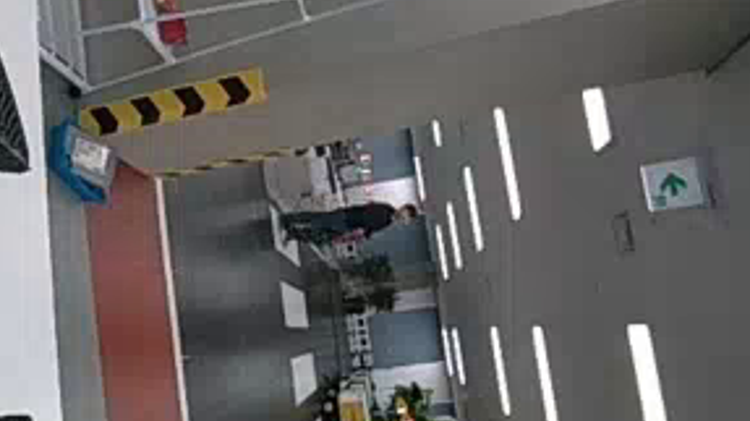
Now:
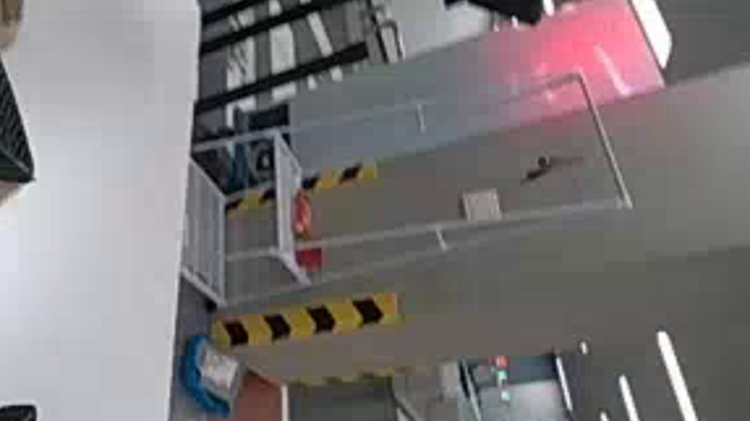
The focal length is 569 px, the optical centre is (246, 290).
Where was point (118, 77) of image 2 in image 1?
out of view
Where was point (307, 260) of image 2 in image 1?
[170, 33]
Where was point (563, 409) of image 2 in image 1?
[417, 202]
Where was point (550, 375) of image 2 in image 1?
[408, 172]
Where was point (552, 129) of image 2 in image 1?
out of view
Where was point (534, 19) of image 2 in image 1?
out of view
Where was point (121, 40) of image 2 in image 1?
out of view
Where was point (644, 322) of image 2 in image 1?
[480, 96]
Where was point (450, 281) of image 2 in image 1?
[312, 55]
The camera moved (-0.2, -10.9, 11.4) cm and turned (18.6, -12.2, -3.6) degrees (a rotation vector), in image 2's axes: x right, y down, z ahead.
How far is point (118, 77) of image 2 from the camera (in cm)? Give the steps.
Match in image 1: out of view, so can't triangulate
Depth by eye ≈ 57.9 cm
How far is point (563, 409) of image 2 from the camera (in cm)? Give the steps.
Match in image 1: (417, 202)
Lens distortion: small
Corrected for the turn = (417, 202) rotated by (-18.6, 12.2, 3.6) degrees = (563, 406)
Parallax in y = 406 − 409 = -3 px, too small to triangulate
Depth by eye ≈ 1166.6 cm
